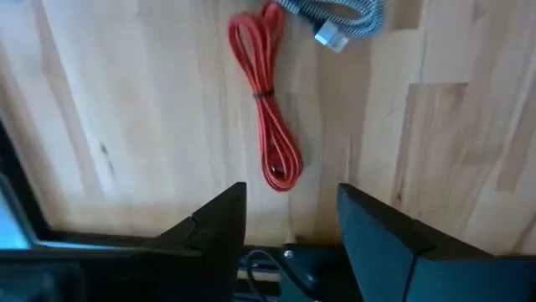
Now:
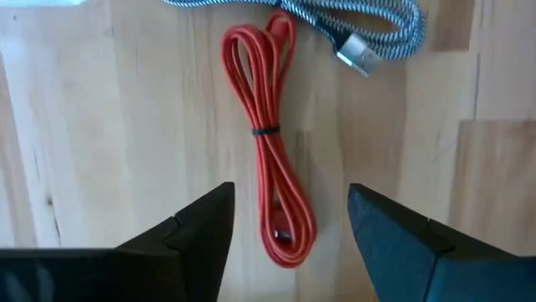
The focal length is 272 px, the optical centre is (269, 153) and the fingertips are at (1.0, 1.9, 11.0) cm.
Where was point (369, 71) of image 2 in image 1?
[339, 49]
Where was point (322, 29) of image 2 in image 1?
[304, 16]
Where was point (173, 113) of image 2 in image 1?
[191, 78]
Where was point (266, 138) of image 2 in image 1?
[264, 101]
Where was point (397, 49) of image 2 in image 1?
[361, 31]
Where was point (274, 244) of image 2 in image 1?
[271, 175]
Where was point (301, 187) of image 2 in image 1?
[290, 135]
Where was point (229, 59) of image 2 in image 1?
[234, 40]
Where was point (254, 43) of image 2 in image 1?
[252, 30]
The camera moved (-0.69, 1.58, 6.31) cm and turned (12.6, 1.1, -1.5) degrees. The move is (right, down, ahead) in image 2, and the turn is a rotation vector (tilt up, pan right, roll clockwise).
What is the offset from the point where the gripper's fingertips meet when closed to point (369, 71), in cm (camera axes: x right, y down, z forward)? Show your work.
In image 1: (339, 49)
Lens distortion: small
With the camera's turn undone = (339, 49) rotated by (-12.6, -1.1, 1.5) degrees = (332, 115)
Disparity in y = 115 - 71 = 44 px
Pixels from centre = 115 - 153 = -38 px
Depth = (focal length * move down - pixels from centre * move ahead) / disparity = (272 * 1.58 - (-38) * 6.31) / 44 = (429.76 - (-239.78)) / 44 = 669.54 / 44 = 15.2 cm
Right of the camera = (x - centre x) * depth / focal length = (369 - 269) * 15.2 / 272 = 5.6 cm
Down from the camera = (y - centre y) * depth / focal length = (71 - 153) * 15.2 / 272 = -4.6 cm
From the fingertips = (right, down, depth) - fingertips = (5.6, -4.6, 15.2) - (1.0, 1.9, 11.0) = (4.6, -6.5, 4.2) cm
Would the fingertips close on that exact spot? no
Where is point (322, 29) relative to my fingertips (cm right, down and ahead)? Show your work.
In image 1: (304, 16)
Lens distortion: small
With the camera's turn undone = (304, 16) rotated by (-12.6, -1.1, 1.5) degrees = (299, 86)
Disparity in y = 86 - 29 = 57 px
Pixels from centre = 86 - 153 = -67 px
Depth = (focal length * move down - pixels from centre * move ahead) / disparity = (272 * 1.58 - (-67) * 6.31) / 57 = (429.76 - (-422.77)) / 57 = 852.53 / 57 = 15.0 cm
Right of the camera = (x - centre x) * depth / focal length = (322 - 269) * 15.0 / 272 = 2.9 cm
Down from the camera = (y - centre y) * depth / focal length = (29 - 153) * 15.0 / 272 = -6.8 cm
From the fingertips = (right, down, depth) - fingertips = (2.9, -6.8, 15.0) - (1.0, 1.9, 11.0) = (1.9, -8.7, 4.0) cm
Would the fingertips close on that exact spot? no
